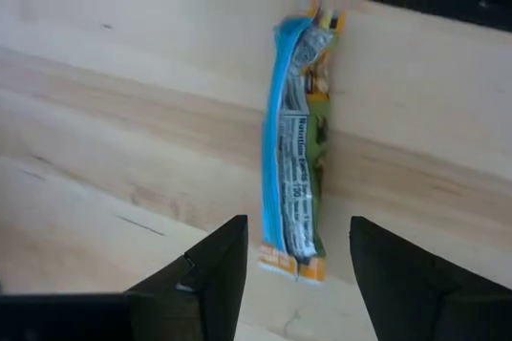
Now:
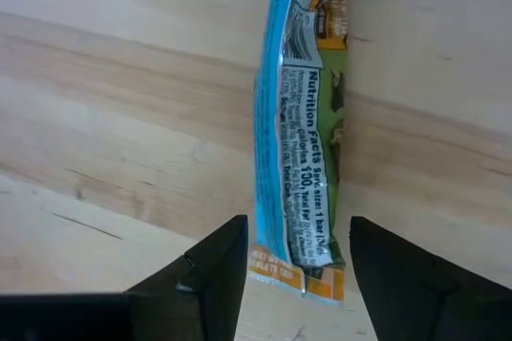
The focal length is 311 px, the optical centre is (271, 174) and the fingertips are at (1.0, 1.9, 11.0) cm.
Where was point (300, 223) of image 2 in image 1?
[293, 223]
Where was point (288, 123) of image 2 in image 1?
[283, 153]
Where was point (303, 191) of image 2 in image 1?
[294, 200]
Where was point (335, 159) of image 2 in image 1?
[319, 179]
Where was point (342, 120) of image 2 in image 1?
[325, 151]
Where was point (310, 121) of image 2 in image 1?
[300, 152]
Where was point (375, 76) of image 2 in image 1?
[351, 118]
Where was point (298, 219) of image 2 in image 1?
[291, 220]
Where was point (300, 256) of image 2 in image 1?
[293, 249]
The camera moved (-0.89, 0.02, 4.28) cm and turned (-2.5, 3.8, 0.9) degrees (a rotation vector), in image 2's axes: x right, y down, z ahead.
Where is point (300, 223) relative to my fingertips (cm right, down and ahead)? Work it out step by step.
Match in image 1: (293, 223)
Lens distortion: small
Without the rotation = (293, 223) rotated by (2.5, -3.8, -0.9) degrees = (273, 209)
Parallax in x = 273 − 300 = -27 px
Pixels from centre = 273 − 271 = 2 px
Depth = (focal length × move right − pixels from centre × move ahead) / parallax = (311 × (-0.89) − 2 × 4.28) / (-27) = (-276.79 − 8.56) / (-27) = -285.35 / (-27) = 10.6 cm
Right of the camera = (x − centre x) × depth / focal length = (300 − 271) × 10.6 / 311 = 1.0 cm
Down from the camera = (y − centre y) × depth / focal length = (223 − 174) × 10.6 / 311 = 1.7 cm
From the fingertips = (right, down, depth) − fingertips = (1.0, 1.7, 10.6) − (1.0, 1.9, 11.0) = (0.0, -0.2, -0.4) cm
Would the fingertips close on that exact spot? yes
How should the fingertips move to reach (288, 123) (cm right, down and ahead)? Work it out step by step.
Match in image 1: (283, 153)
Lens distortion: small
Without the rotation = (283, 153) rotated by (2.5, -3.8, -0.9) degrees = (262, 139)
Parallax in x = 262 − 288 = -26 px
Pixels from centre = 262 − 271 = -9 px
Depth = (focal length × move right − pixels from centre × move ahead) / parallax = (311 × (-0.89) − (-9) × 4.28) / (-26) = (-276.79 − (-38.52)) / (-26) = -238.27 / (-26) = 9.2 cm
Right of the camera = (x − centre x) × depth / focal length = (288 − 271) × 9.2 / 311 = 0.5 cm
Down from the camera = (y − centre y) × depth / focal length = (123 − 174) × 9.2 / 311 = -1.5 cm
From the fingertips = (right, down, depth) − fingertips = (0.5, -1.5, 9.2) − (1.0, 1.9, 11.0) = (-0.5, -3.4, -1.8) cm
Would the fingertips close on that exact spot? no
